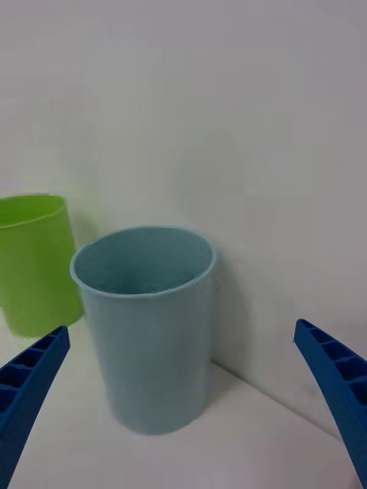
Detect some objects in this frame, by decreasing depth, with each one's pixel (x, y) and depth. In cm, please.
- green plastic cup: [39, 295]; 50.7 cm
- light blue plastic cup: [107, 382]; 37.5 cm

